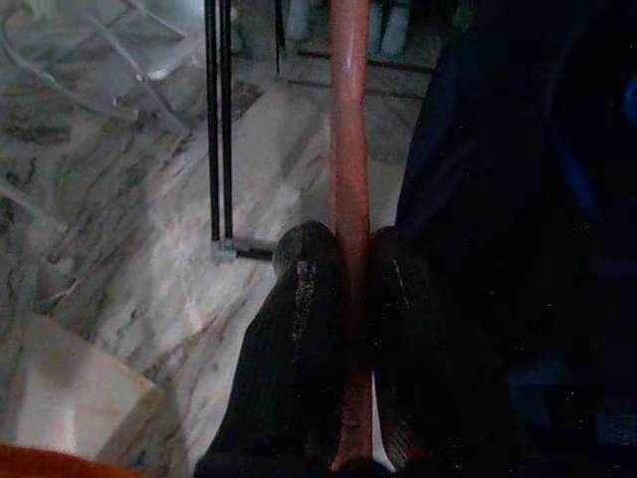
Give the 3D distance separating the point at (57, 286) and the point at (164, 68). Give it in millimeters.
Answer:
533 mm.
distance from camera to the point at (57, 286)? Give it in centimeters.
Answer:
82 cm.
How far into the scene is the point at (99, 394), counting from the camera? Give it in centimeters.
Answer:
72 cm.
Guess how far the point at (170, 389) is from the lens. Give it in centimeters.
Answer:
73 cm.
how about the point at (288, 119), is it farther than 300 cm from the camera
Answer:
No.
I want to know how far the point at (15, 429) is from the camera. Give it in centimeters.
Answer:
68 cm.
